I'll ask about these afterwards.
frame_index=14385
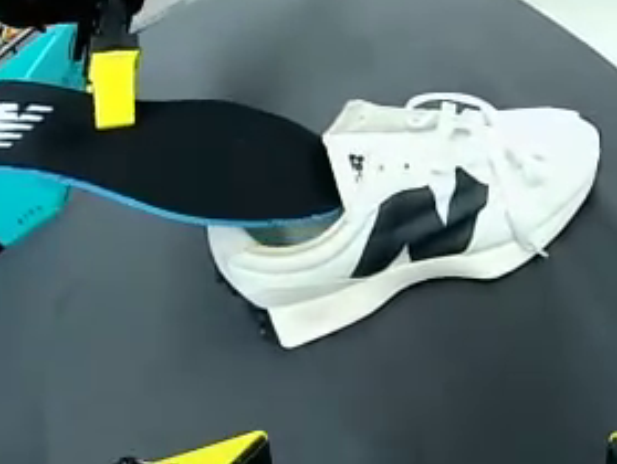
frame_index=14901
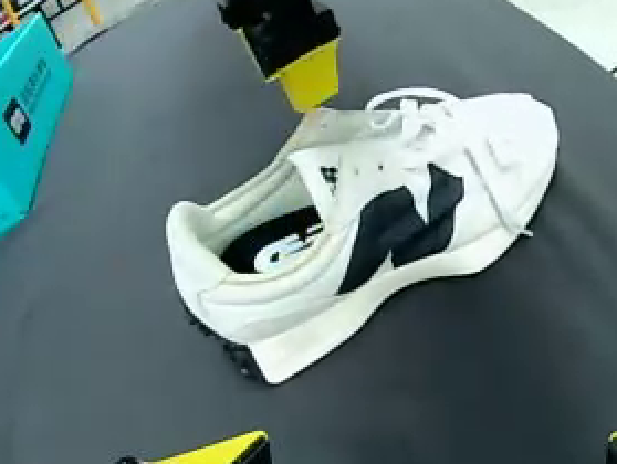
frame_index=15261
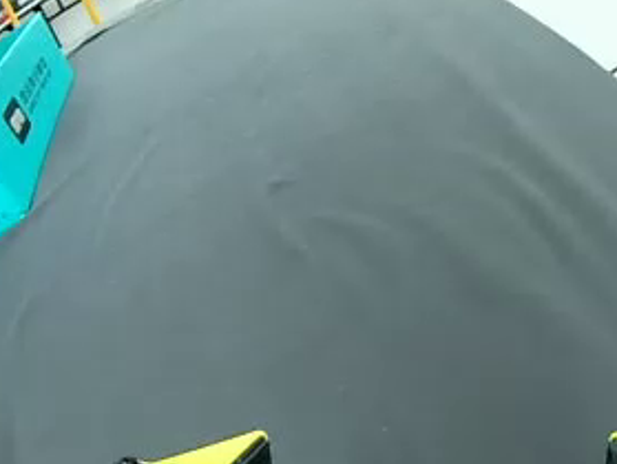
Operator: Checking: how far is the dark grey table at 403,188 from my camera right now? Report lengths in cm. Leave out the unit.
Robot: 36.6
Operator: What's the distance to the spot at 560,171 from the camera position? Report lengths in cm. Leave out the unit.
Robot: 33.2
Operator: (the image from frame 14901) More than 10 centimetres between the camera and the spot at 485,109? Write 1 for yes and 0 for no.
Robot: 1
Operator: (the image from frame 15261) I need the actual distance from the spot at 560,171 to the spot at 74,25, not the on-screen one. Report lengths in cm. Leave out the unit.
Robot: 363.8
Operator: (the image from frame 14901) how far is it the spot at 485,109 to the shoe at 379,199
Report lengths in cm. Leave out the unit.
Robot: 11.6
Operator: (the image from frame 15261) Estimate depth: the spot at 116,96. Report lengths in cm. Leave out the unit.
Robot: 65.9
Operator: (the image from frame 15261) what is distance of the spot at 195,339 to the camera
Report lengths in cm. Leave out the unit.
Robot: 33.7
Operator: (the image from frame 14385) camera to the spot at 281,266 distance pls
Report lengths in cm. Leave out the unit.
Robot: 27.7
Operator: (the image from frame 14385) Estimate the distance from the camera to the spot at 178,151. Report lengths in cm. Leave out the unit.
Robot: 23.8
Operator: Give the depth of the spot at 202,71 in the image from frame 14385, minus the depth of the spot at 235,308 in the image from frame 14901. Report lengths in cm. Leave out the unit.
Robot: 42.4
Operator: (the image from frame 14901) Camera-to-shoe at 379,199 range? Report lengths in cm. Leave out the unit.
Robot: 25.1
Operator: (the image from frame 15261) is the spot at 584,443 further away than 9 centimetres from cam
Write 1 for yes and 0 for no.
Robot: 1
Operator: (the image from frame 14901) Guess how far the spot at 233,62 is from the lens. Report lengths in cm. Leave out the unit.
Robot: 59.7
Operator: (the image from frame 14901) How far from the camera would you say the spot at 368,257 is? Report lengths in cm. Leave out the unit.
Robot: 26.1
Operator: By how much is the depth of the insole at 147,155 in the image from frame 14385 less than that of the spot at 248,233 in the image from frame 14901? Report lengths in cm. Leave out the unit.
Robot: 6.5
